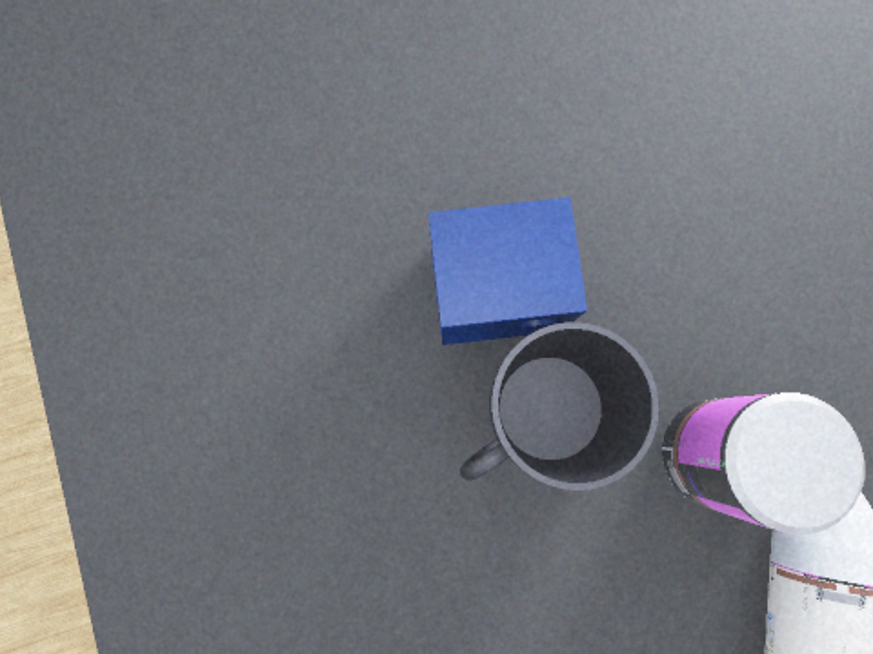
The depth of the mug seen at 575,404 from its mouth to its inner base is 3.5 in.
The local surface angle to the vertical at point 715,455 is 0°.
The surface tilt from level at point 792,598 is 67°.
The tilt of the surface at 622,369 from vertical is 2°.
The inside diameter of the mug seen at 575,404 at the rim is 3.4 in.
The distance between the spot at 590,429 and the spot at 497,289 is 5.3 in.
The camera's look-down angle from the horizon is 81°.
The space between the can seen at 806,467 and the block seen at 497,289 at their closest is 3.8 in.
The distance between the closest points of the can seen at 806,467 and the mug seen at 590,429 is 1.3 in.
